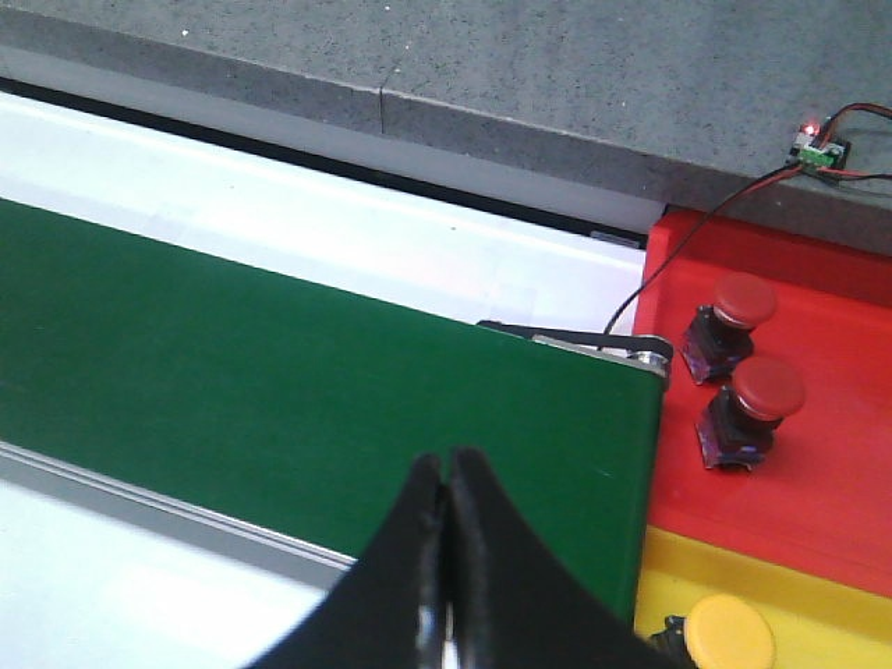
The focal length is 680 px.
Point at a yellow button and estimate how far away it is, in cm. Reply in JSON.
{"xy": [726, 633], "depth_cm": 29.3}
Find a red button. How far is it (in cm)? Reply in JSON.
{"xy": [770, 389], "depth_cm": 36.9}
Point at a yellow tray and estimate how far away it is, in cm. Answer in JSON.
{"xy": [828, 626], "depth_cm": 36.4}
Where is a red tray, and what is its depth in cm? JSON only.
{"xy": [813, 509], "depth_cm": 40.6}
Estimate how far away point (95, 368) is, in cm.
37.4
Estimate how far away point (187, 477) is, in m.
0.337
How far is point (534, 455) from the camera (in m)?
0.352
